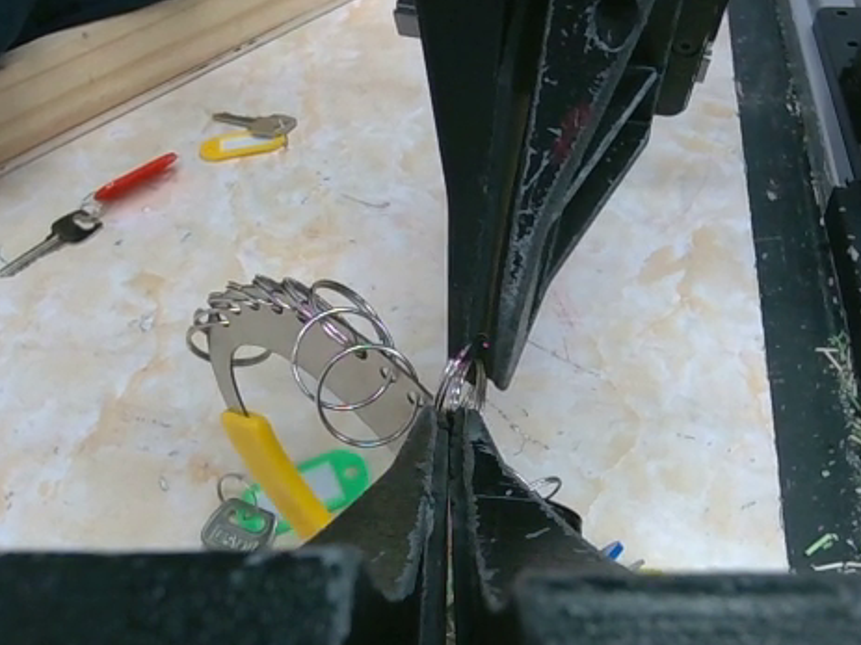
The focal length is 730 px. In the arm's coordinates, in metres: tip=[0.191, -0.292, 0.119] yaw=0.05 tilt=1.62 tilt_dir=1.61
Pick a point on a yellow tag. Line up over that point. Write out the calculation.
Yellow tag: pixel (238, 144)
Going straight down, the gripper lands at: (492, 629)
Offset right in the image ≈ -0.134 m
Offset up in the image ≈ 0.271 m
Image right, in the arm's axes = (cos(yaw), sin(yaw)) = (cos(0.05), sin(0.05)) = (0.999, 0.050)
Image up, in the arm's axes = (-sin(yaw), cos(yaw)) = (-0.050, 0.999)
Move = offset right × image right + offset up × image up = -0.134 × (0.999, 0.050) + 0.271 × (-0.050, 0.999) = (-0.147, 0.264) m
Target = tip + move = (0.191, -0.292) + (-0.147, 0.264) = (0.044, -0.028) m
Distance to move = √((-0.147)² + 0.264²) = 0.302 m
Lined up to begin with (within 0.02 m)? 0.302 ≥ 0.02, so no
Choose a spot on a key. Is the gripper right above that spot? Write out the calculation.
Key: pixel (242, 528)
Going straight down, the gripper lands at: (492, 629)
Offset right in the image ≈ -0.085 m
Offset up in the image ≈ 0.034 m
Image right, in the arm's axes = (cos(yaw), sin(yaw)) = (cos(0.05), sin(0.05)) = (0.999, 0.050)
Image up, in the arm's axes = (-sin(yaw), cos(yaw)) = (-0.050, 0.999)
Move = offset right × image right + offset up × image up = -0.085 × (0.999, 0.050) + 0.034 × (-0.050, 0.999) = (-0.087, 0.030) m
Target = tip + move = (0.191, -0.292) + (-0.087, 0.030) = (0.104, -0.262) m
Distance to move = √((-0.087)² + 0.030²) = 0.092 m
Lined up (within 0.02 m)? 0.092 ≥ 0.02, so no
